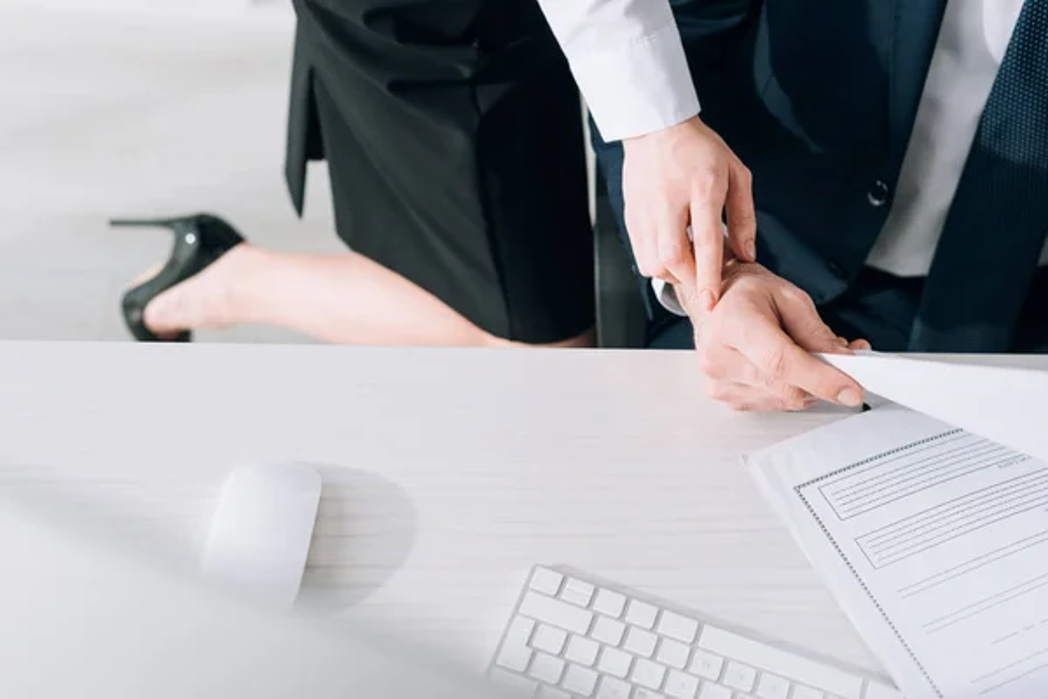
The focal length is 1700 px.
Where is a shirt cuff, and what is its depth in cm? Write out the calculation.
Pixel: (638, 86)
Endpoints: (586, 98), (690, 72)
Span in pixels = sqrt((690 - 586)^2 + (98 - 72)^2) = 107 px
Real span: about 8.6 cm
Depth = focal length * real span / span in pixels = 1700 * 8.6 / 107 = 136.6 cm
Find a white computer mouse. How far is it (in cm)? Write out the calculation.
Pixel: (264, 530)
Endpoints: (247, 593), (283, 463)
Span in pixels = sqrt((283 - 247)^2 + (593 - 463)^2) = 135 px
Real span: about 9.6 cm
Depth = focal length * real span / span in pixels = 1700 * 9.6 / 135 = 120.9 cm
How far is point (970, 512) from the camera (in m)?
1.240
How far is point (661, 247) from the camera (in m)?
1.327
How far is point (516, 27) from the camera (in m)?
1.677
